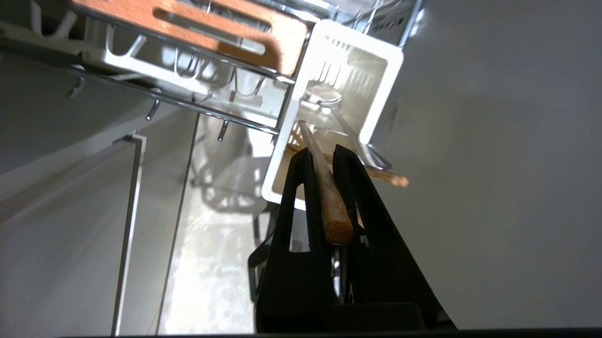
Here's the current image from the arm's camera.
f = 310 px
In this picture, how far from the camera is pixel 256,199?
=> 36.5 inches
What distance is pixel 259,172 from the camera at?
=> 35.9 inches
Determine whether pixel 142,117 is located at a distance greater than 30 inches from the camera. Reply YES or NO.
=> NO
